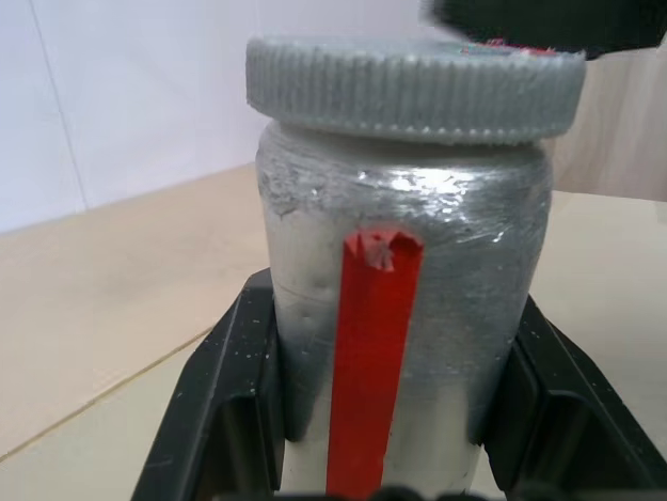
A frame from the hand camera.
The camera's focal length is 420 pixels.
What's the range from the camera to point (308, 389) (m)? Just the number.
0.068
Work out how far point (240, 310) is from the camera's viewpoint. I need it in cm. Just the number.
7.2
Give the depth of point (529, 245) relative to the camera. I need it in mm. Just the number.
59
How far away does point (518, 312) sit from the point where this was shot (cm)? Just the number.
6.4
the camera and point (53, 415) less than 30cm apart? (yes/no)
Yes
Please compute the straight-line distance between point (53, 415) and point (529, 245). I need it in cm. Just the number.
25.3
